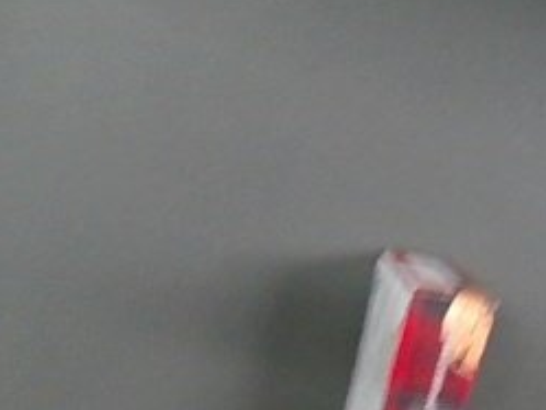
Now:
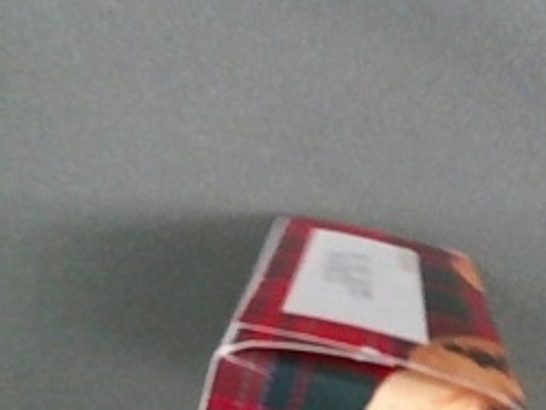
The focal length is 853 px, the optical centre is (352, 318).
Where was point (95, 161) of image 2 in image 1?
[319, 216]
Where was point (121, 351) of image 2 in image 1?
[328, 288]
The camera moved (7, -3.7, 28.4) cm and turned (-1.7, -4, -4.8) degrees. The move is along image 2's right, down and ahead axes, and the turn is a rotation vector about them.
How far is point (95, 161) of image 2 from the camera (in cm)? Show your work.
Same point in image 1: (319, 216)
Lens distortion: small
Without the rotation = (319, 216) rotated by (1.7, 4, 4.8) degrees = (388, 190)
Disparity in x = 388 − 95 = 293 px
Pixels from centre = 388 − 352 = 36 px
Depth = (focal length × move right − pixels from centre × move ahead) / disparity = (853 × 7 − 36 × 28.4) / 293 = (5971 − 1022.4) / 293 = 4948.6 / 293 = 16.9 cm
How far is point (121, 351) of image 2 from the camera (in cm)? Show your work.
Same point in image 1: (328, 288)
Lens distortion: small
Without the rotation = (328, 288) rotated by (1.7, 4, 4.8) degrees = (391, 263)
Disparity in x = 391 − 121 = 270 px
Pixels from centre = 391 − 352 = 39 px
Depth = (focal length × move right − pixels from centre × move ahead) / disparity = (853 × 7 − 39 × 28.4) / 270 = (5971 − 1107.6) / 270 = 4863.4 / 270 = 18.0 cm
